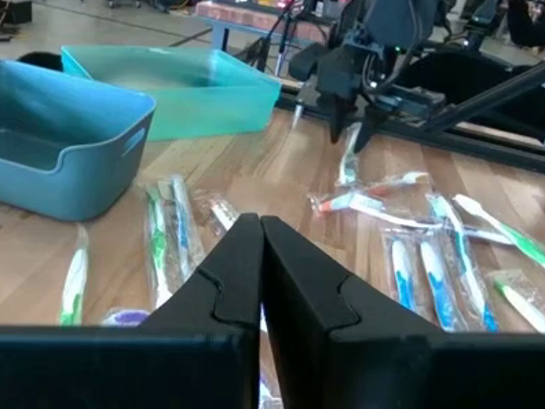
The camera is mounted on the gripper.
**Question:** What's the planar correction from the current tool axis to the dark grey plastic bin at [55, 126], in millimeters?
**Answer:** 185 left and 69 down

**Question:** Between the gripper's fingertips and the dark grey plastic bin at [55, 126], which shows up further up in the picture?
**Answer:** the dark grey plastic bin at [55, 126]

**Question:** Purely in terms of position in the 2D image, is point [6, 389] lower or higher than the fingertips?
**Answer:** lower

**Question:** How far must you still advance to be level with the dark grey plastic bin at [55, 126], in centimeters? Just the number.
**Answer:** 36.9

